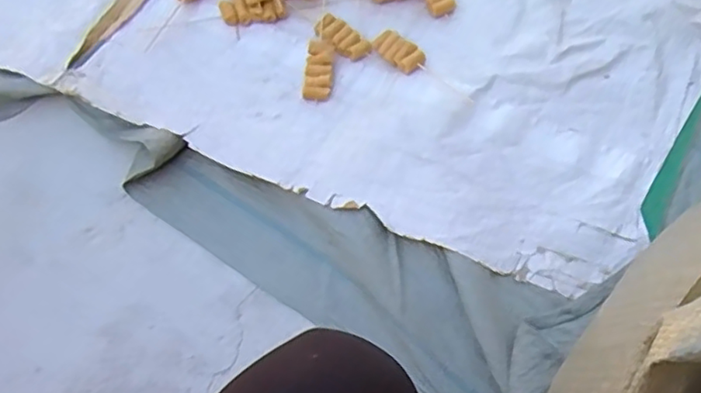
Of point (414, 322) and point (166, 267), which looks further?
point (166, 267)

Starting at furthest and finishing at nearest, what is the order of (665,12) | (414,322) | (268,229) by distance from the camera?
(665,12), (268,229), (414,322)

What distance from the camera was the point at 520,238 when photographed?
32.00 inches

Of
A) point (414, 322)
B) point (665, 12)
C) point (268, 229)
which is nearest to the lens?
point (414, 322)

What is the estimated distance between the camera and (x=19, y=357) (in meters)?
0.821

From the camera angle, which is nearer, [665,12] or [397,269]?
[397,269]

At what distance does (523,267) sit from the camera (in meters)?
0.795

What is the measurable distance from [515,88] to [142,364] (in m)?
0.641

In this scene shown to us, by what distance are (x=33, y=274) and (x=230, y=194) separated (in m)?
0.286

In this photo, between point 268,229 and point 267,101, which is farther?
point 267,101

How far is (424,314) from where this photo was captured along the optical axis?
77.2cm

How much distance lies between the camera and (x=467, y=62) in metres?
0.940

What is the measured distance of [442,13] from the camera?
100.3 cm

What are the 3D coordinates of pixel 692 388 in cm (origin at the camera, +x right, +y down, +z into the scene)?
(16.2, 9.1, 27.5)

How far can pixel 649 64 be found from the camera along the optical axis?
0.922 metres

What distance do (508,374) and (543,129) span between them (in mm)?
371

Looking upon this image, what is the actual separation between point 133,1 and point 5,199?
0.380 m

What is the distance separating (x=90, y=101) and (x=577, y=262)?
2.393 feet

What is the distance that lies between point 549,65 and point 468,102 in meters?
0.147

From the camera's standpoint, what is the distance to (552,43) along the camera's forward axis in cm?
94.6

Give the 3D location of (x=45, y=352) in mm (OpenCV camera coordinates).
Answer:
(-386, 201, 819)

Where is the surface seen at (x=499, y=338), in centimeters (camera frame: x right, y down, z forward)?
(18.6, 17.7, 74.5)

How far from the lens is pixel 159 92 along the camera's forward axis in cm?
96.5
